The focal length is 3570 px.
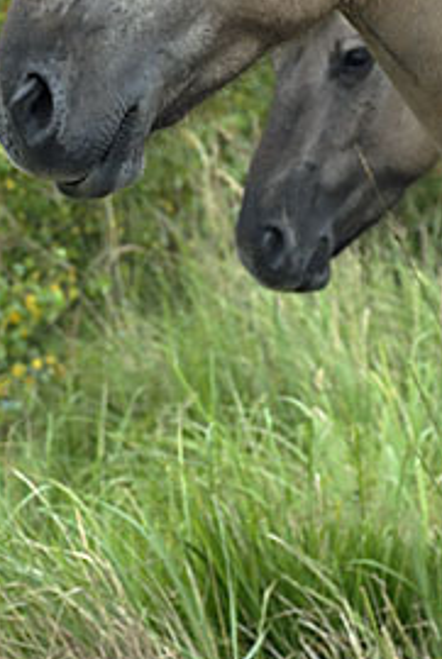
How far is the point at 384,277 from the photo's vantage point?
12429 mm

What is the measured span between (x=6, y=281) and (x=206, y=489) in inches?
112

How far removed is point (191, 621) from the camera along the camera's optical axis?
7.46 meters

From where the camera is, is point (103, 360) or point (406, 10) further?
point (103, 360)

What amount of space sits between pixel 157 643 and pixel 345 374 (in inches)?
103

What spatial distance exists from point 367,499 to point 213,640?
80cm

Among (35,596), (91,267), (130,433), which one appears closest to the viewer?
(35,596)

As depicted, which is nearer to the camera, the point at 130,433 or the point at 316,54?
the point at 316,54

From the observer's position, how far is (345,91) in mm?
8032

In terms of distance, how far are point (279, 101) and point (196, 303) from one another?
3.24 m

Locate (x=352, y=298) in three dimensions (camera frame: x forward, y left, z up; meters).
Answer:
(11.18, -0.41, 0.10)

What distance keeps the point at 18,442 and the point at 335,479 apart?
1526 millimetres

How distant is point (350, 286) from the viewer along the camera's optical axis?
11339 millimetres

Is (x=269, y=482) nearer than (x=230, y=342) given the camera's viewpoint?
Yes

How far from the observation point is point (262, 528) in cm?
778

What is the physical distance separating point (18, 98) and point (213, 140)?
8084 millimetres

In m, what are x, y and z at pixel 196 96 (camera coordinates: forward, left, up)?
(4.69, 0.03, 0.31)

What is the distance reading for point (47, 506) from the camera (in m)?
7.87

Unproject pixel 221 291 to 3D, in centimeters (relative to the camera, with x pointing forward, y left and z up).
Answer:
(1150, 0, 12)

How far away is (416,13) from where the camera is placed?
4764 millimetres

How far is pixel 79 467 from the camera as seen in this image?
997cm

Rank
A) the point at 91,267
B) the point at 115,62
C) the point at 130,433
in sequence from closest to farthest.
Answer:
the point at 115,62, the point at 130,433, the point at 91,267

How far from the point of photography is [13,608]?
24.1 feet
